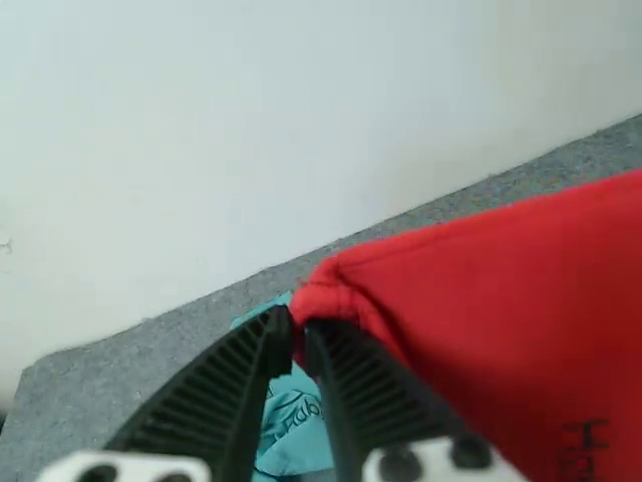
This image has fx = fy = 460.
> Check whether pixel (x=180, y=214) lies at a greater depth than pixel (x=101, y=112).
yep
> What distance separates pixel (x=158, y=102) from the camera, in millimeters?
approx. 424 millimetres
> how far away is pixel (x=17, y=70) from the camera in this shot
Give it in millimeters.
approx. 381 millimetres
